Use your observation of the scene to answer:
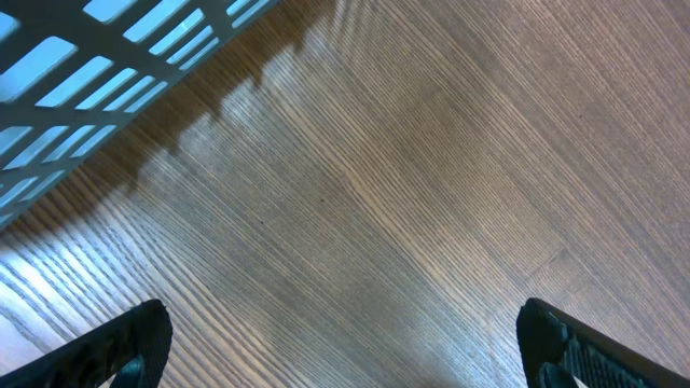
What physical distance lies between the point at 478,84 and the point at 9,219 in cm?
33.0

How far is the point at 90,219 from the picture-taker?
237 mm

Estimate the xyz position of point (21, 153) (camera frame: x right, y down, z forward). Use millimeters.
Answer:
(-139, -18, 147)

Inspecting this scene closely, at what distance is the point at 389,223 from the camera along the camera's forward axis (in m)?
0.262

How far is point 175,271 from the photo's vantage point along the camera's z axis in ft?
0.808

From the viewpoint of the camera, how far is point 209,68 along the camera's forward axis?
0.238m

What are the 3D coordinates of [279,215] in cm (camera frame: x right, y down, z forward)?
(-4.9, 1.4, 25.2)

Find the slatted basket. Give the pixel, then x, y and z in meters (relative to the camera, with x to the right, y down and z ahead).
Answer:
(97, 54), at (-0.090, -0.051, 0.125)

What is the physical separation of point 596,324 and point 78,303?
0.402 m

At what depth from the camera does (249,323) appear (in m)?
0.256

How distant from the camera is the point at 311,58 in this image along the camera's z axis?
0.245 metres

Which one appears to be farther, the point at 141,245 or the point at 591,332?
the point at 141,245

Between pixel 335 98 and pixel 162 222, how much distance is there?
0.149m

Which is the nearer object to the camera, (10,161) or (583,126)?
(10,161)

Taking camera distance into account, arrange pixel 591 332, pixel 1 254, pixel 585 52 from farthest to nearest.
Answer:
pixel 585 52 → pixel 1 254 → pixel 591 332

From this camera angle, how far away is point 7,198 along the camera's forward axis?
181mm

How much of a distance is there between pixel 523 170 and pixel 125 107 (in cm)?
27.5

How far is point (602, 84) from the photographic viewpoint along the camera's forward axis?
10.77 inches
